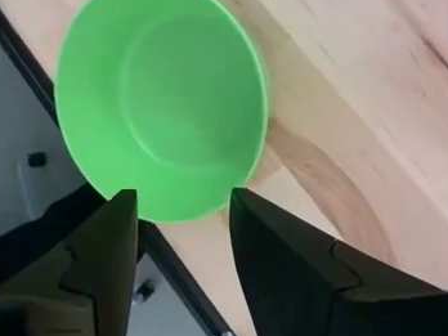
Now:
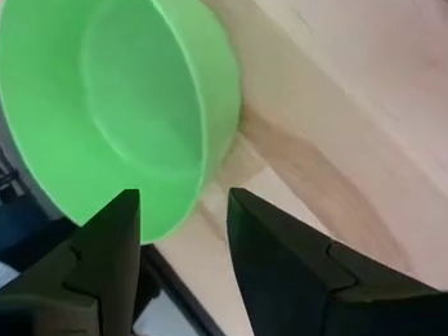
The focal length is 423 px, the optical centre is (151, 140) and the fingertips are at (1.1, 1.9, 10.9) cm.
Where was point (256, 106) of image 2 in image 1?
[278, 117]
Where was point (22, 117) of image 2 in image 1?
[71, 108]
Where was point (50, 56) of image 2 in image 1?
[102, 59]
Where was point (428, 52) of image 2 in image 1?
[419, 89]
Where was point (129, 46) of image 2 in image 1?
[172, 59]
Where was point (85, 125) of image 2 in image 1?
[117, 122]
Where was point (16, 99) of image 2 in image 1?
[69, 93]
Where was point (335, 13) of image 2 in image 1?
[354, 53]
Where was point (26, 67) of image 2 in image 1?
[82, 65]
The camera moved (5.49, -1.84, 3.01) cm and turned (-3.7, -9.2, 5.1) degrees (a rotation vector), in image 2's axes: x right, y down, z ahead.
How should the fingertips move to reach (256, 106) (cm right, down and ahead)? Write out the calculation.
Match in image 1: (278, 117)
Lens distortion: small
With the camera's turn undone = (278, 117) rotated by (3.7, 9.2, -5.1) degrees = (354, 72)
Disparity in x = 354 - 256 = 98 px
Pixels from centre = 354 - 151 = 203 px
Depth = (focal length * move right - pixels from centre * move ahead) / disparity = (423 * 5.49 - 203 * 3.01) / 98 = (2322.27 - 611.03) / 98 = 1711.24 / 98 = 17.5 cm
Right of the camera = (x - centre x) * depth / focal length = (256 - 151) * 17.5 / 423 = 4.3 cm
Down from the camera = (y - centre y) * depth / focal length = (106 - 140) * 17.5 / 423 = -1.4 cm
From the fingertips = (right, down, depth) - fingertips = (4.3, -1.4, 17.5) - (1.1, 1.9, 10.9) = (3.2, -3.3, 6.6) cm
Is that point where the fingertips would close? no
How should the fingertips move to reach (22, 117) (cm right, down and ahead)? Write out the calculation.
Match in image 1: (71, 108)
Lens distortion: small
With the camera's turn undone = (71, 108) rotated by (3.7, 9.2, -5.1) degrees = (136, 85)
Disparity in x = 136 - 22 = 114 px
Pixels from centre = 136 - 151 = -15 px
Depth = (focal length * move right - pixels from centre * move ahead) / disparity = (423 * 5.49 - (-15) * 3.01) / 114 = (2322.27 - (-45.15)) / 114 = 2367.42 / 114 = 20.8 cm
Right of the camera = (x - centre x) * depth / focal length = (22 - 151) * 20.8 / 423 = -6.3 cm
Down from the camera = (y - centre y) * depth / focal length = (117 - 140) * 20.8 / 423 = -1.1 cm
From the fingertips = (right, down, depth) - fingertips = (-6.3, -1.1, 20.8) - (1.1, 1.9, 10.9) = (-7.4, -3.0, 9.9) cm
Is that point where the fingertips would close? no
